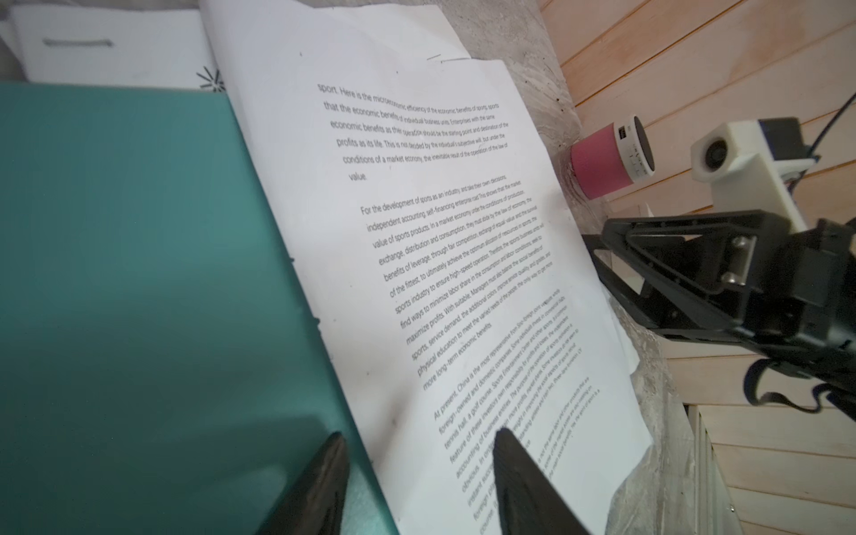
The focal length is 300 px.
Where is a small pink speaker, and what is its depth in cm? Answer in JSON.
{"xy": [611, 158], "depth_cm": 29.1}
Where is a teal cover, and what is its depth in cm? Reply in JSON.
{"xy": [174, 400], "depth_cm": 7.4}
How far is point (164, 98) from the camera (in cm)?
8.6
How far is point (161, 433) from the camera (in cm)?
7.2
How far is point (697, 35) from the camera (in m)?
0.34
